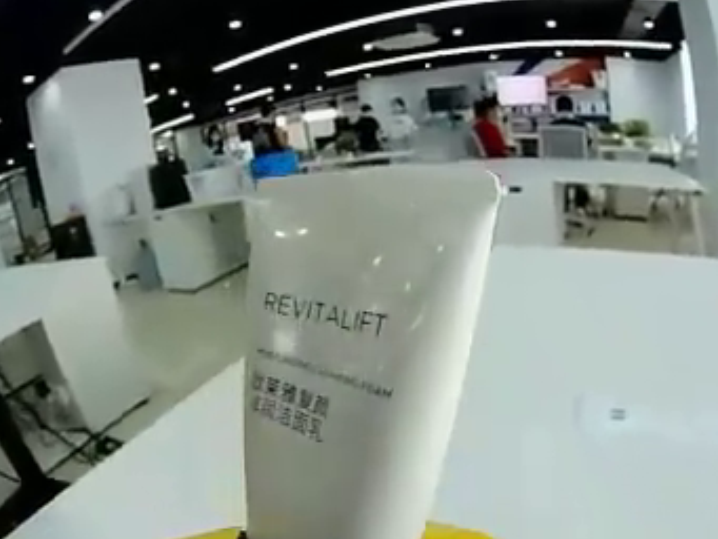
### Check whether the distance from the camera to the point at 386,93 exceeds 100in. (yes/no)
yes

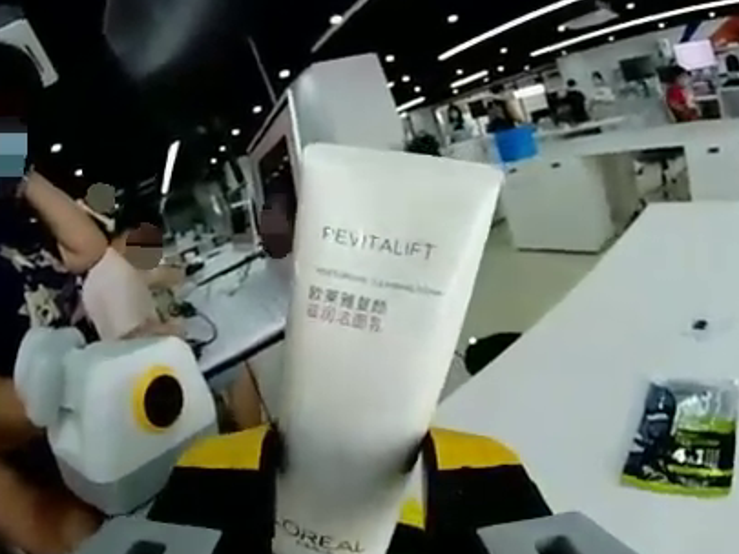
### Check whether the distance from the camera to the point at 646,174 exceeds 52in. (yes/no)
yes

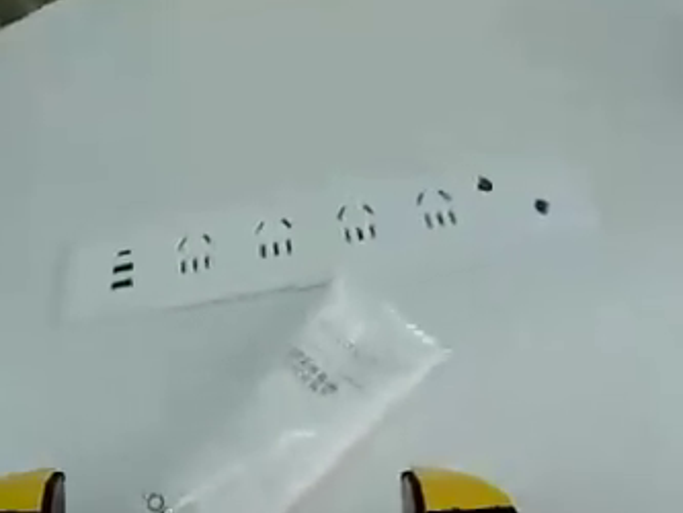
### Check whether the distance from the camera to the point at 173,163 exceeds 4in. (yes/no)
yes

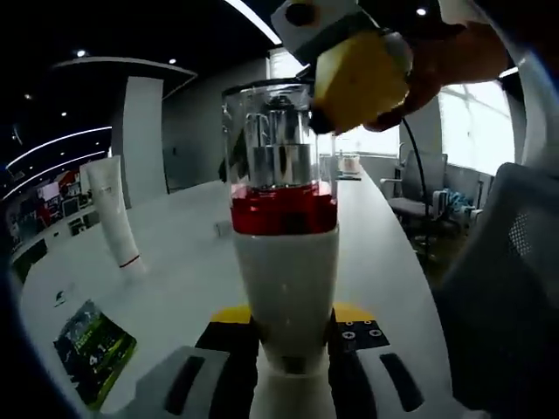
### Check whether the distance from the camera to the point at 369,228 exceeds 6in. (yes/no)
yes

